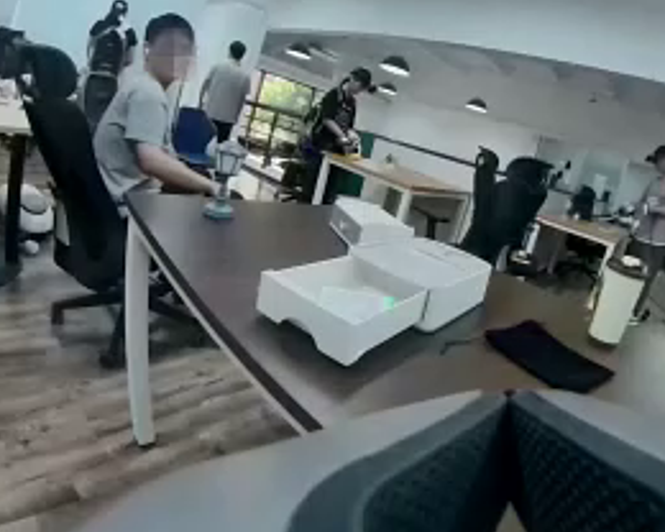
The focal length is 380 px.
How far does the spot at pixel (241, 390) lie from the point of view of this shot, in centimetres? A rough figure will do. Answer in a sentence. Seen from the camera, the spot at pixel (241, 390) lies at a depth of 161 centimetres.
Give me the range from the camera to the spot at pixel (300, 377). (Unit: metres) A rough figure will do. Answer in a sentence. Seen from the camera, the spot at pixel (300, 377) lies at a depth of 0.49 metres.
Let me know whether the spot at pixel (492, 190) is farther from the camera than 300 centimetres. no
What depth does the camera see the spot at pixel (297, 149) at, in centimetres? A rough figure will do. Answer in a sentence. The camera is separated from the spot at pixel (297, 149) by 356 centimetres.
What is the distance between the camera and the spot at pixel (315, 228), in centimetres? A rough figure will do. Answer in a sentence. The spot at pixel (315, 228) appears at a camera distance of 110 centimetres.
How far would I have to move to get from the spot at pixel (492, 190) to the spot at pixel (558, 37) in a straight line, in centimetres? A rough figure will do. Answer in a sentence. The distance of the spot at pixel (492, 190) from the spot at pixel (558, 37) is about 195 centimetres.
